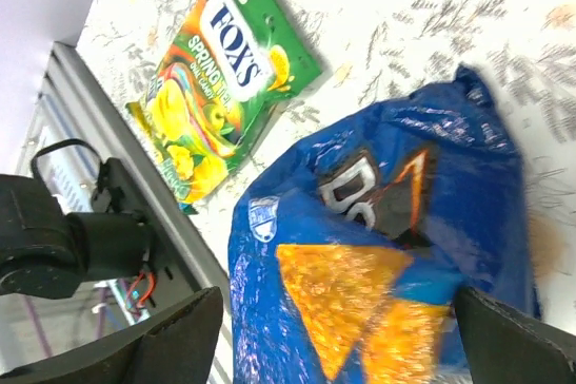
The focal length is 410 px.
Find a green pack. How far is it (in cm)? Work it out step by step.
Pixel: (237, 60)
Opposite edges: (156, 151), (280, 12)
Span in pixels = sqrt((280 - 156)^2 + (151 - 12)^2) = 186 px
Real span: about 14.8 cm
Distance from the camera = focal length * real span / span in pixels = 410 * 14.8 / 186 = 32.6 cm
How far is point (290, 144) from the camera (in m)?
0.30
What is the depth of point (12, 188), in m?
0.30
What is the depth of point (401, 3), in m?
0.25
